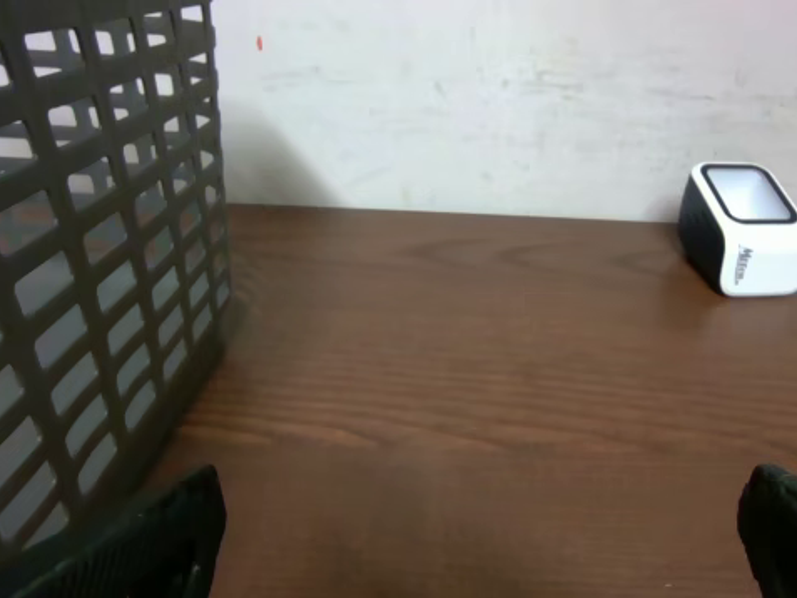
**Question:** I need to center on the basket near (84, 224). Shift left or right? Return JSON.
**Answer:** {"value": "left"}

**Question:** Along the approach direction, how far is the basket past the fingertips? Answer in cm. Return JSON.
**Answer:** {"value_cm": 12.1}

**Question:** Please tell me how far I should go up or down in the gripper's frame to center on the basket. Answer in cm. Return JSON. Use signs: + is down.
**Answer:** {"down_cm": -1.0}

